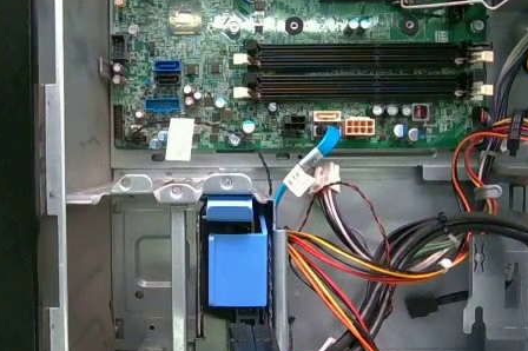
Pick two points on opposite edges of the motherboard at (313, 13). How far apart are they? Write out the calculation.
Actual size ≈ 24.4 cm
Edge pixels: (112, 13), (486, 13)
Size in the image = 486 - 112 = 374 px
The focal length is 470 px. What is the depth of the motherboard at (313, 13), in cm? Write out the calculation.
Distance from the camera = focal length · actual size / size in the image = 470 · 24.4 / 374 = 30.7 cm
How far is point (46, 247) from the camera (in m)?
0.16
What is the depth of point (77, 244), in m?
0.25
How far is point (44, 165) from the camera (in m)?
0.16
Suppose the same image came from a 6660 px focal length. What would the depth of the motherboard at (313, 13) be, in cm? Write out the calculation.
Distance from the camera = focal length · actual size / size in the image = 6660 · 24.4 / 374 = 434.5 cm
